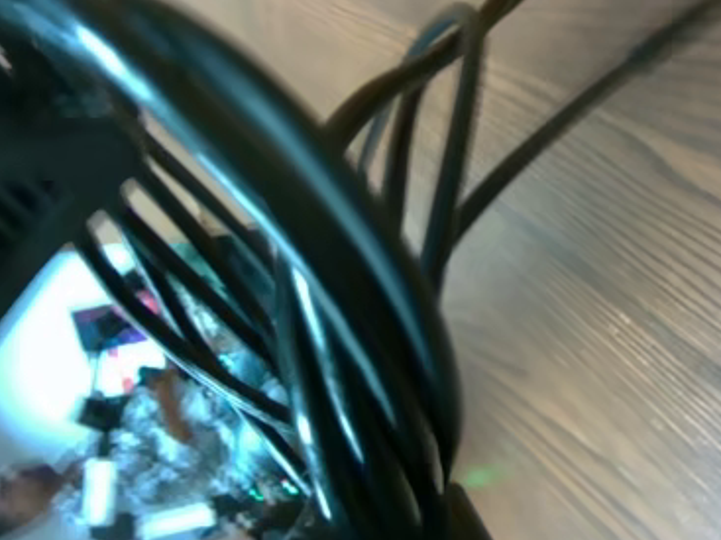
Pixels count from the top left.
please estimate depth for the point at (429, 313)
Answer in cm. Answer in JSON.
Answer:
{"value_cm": 7}
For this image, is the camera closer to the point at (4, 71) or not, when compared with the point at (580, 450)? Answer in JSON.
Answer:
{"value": true}
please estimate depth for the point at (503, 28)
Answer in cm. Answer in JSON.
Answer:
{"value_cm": 32}
